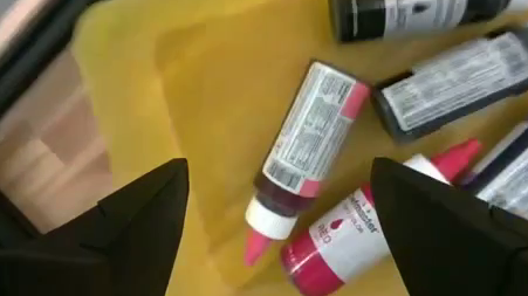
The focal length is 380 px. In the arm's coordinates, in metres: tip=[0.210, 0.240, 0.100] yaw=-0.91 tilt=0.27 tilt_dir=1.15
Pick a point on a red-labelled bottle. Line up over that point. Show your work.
Red-labelled bottle: at (333, 94)
Going straight down, the gripper lands at: (289, 126)
Gap right in the picture ≈ 0.021 m
Gap up in the picture ≈ 0.017 m
Picture right, in the arm's axes = (cos(yaw), sin(yaw)) = (cos(-0.91), sin(-0.91)) = (0.614, -0.790)
Picture up, in the arm's axes = (-sin(yaw), cos(yaw)) = (0.790, 0.614)
Move = gap right * picture right + gap up * picture up = 0.021 * (0.614, -0.790) + 0.017 * (0.790, 0.614) = (0.026, -0.006) m
Goal = tip + move = (0.210, 0.240) + (0.026, -0.006) = (0.236, 0.234) m
Length of the move = sqrt(0.026^2 + (-0.006)^2) = 0.027 m
Lined up to begin with (within 0.02 m)? 0.027 >= 0.02, so no
